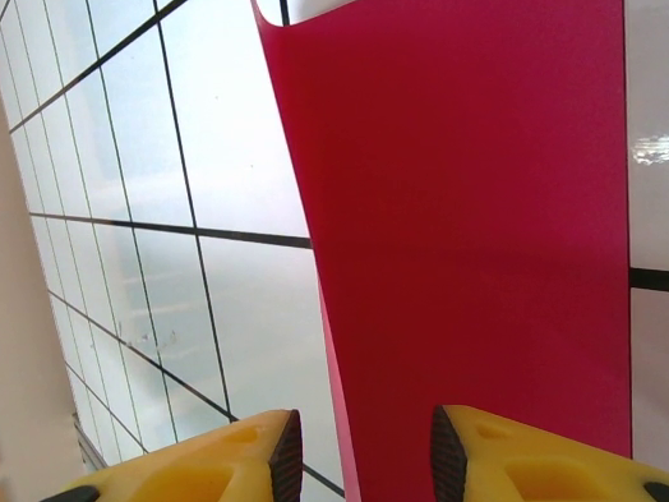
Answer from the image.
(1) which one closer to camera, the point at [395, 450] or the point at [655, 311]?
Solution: the point at [655, 311]
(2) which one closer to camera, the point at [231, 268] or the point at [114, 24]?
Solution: the point at [231, 268]
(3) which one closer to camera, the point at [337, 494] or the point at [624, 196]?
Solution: the point at [624, 196]
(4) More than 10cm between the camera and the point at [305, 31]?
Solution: yes
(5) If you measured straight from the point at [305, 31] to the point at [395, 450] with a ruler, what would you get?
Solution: about 13.6cm
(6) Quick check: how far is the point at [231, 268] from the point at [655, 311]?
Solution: about 17.5cm
